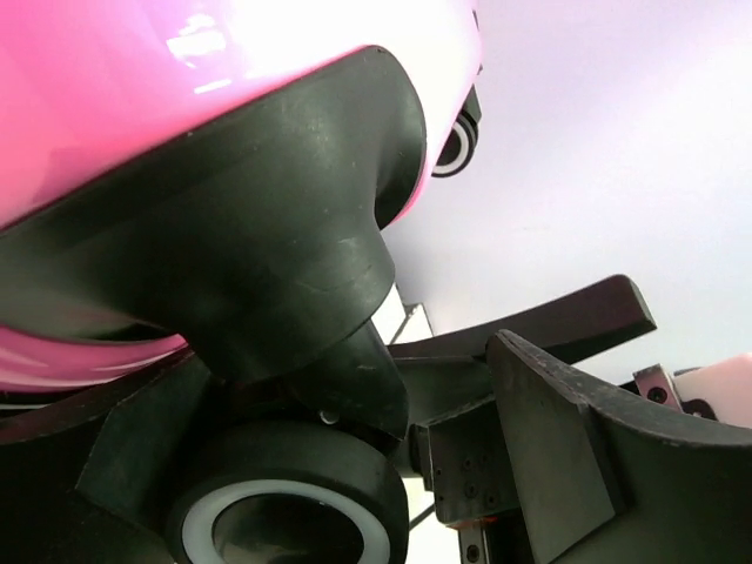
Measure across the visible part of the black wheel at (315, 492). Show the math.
Physical size ≈ 5.2 cm
Opposite edges: (179, 492), (404, 492)
Apparent size = 404 - 179 = 225 px
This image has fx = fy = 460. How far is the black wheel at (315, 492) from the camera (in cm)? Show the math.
Depth = focal length · physical size / apparent size = 460 · 5.2 / 225 = 10.6 cm
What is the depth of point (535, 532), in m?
0.11
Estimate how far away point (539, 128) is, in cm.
61.0
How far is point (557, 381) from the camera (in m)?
0.10
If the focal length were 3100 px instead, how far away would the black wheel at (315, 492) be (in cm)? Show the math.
Depth = focal length · physical size / apparent size = 3100 · 5.2 / 225 = 71.6 cm
